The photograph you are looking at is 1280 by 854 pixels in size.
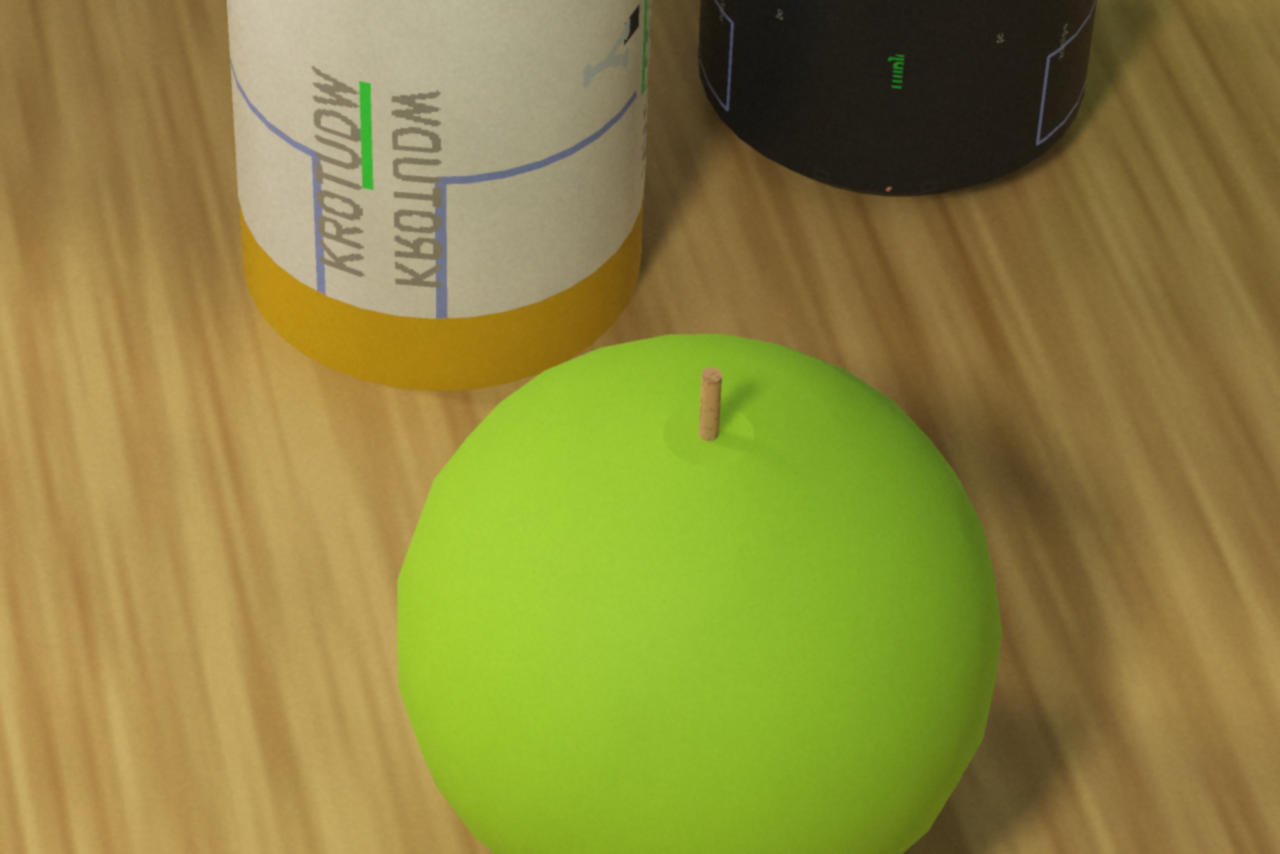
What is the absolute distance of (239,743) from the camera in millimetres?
545

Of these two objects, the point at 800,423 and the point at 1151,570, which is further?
the point at 1151,570

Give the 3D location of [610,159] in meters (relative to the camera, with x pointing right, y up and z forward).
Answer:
(-0.004, 0.039, 0.580)

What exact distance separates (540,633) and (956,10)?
156mm

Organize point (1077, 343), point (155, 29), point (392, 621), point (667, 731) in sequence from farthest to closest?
1. point (155, 29)
2. point (1077, 343)
3. point (392, 621)
4. point (667, 731)

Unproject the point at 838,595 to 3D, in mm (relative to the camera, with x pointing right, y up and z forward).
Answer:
(24, -20, 479)

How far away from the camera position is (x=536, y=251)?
580mm

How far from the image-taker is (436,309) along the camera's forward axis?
1.911 ft

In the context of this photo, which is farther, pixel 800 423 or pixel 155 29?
pixel 155 29

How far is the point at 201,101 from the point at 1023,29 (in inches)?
5.27

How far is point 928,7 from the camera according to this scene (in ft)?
1.948

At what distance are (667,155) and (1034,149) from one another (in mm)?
58

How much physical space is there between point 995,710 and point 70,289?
0.159 metres

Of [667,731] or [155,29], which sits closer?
[667,731]

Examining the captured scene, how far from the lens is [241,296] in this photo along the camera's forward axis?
60.8 centimetres

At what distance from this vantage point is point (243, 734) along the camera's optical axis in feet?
1.791

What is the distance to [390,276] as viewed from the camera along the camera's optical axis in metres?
0.579

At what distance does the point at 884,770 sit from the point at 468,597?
55 mm

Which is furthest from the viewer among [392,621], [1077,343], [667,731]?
[1077,343]

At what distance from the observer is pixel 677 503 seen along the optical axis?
481mm

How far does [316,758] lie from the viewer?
54.3cm

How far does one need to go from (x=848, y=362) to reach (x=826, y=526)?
12.1 cm

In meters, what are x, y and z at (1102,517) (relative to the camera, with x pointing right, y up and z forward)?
(0.067, -0.013, 0.580)
